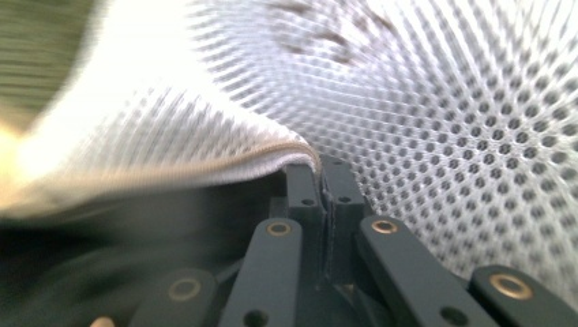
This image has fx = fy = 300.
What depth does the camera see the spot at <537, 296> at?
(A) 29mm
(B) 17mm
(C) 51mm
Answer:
(C)
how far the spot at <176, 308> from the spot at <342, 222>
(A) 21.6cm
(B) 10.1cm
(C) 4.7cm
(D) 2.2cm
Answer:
(C)
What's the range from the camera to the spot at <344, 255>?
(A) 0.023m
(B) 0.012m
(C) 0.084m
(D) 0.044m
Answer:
(C)
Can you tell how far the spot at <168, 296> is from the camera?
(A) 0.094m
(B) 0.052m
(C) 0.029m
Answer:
(B)
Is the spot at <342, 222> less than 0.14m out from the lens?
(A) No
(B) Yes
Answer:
(B)
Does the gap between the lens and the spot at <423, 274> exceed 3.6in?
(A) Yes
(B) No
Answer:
(B)
